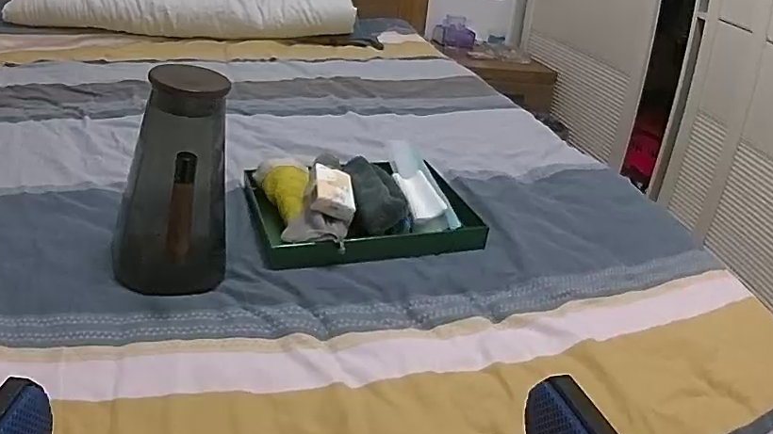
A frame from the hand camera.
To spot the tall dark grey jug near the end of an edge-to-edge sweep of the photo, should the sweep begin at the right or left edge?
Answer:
right
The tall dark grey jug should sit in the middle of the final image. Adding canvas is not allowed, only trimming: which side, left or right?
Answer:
right
